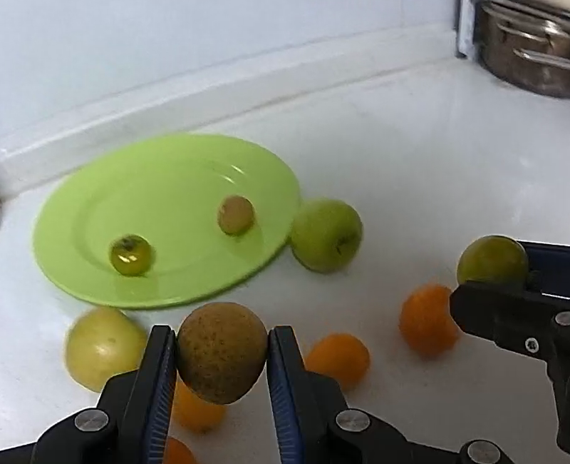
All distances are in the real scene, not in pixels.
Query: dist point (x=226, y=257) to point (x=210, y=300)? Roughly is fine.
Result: 0.03 metres
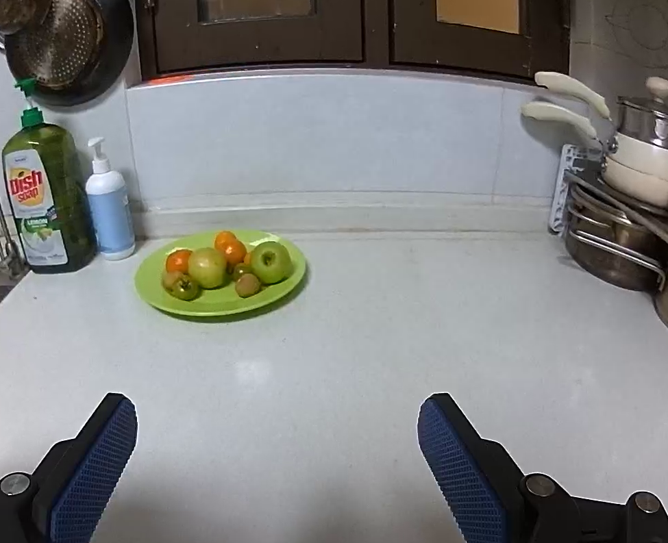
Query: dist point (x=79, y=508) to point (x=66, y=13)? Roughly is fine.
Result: 0.63 metres
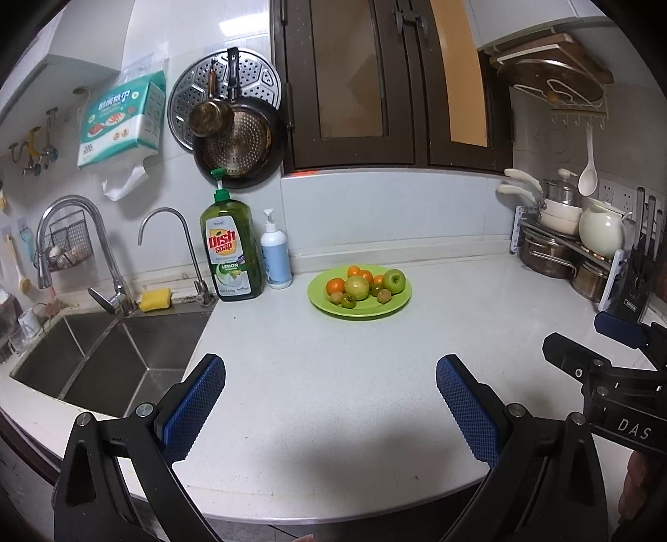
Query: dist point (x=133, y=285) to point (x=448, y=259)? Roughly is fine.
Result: 0.97 metres
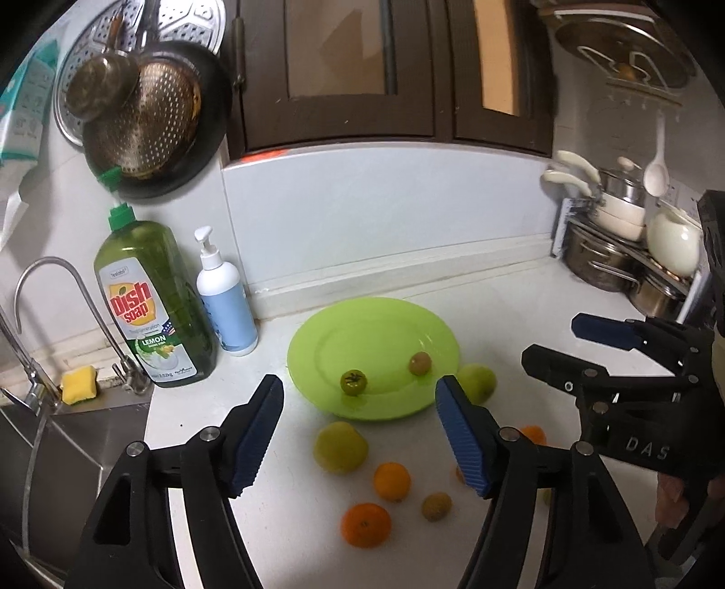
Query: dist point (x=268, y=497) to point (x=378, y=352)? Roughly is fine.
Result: 0.23 metres
